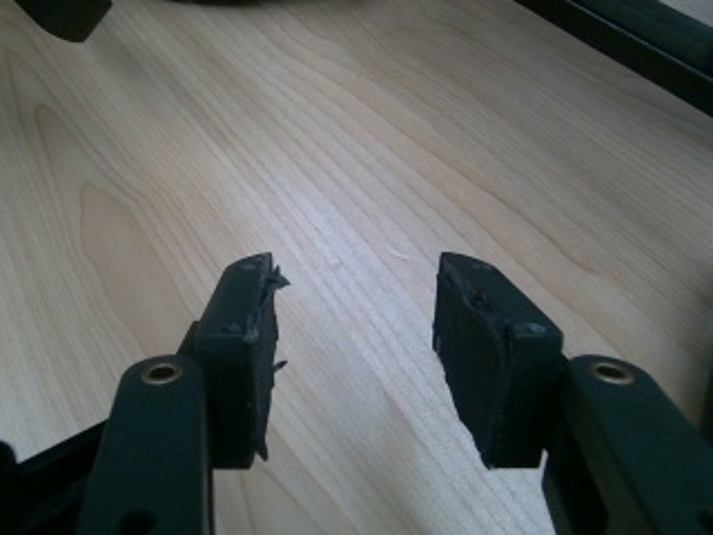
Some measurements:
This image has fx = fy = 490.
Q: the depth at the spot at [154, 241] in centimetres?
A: 17.8 centimeters or so.
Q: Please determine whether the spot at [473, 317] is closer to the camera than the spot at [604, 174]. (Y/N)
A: Y
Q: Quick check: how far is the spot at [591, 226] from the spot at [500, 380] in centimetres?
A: Around 12.5 centimeters, point to point.
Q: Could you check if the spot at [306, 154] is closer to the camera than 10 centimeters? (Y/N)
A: N
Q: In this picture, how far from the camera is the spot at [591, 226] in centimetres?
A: I'd estimate 18.0 centimeters.
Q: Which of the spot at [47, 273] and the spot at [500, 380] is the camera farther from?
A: The spot at [47, 273] is further.
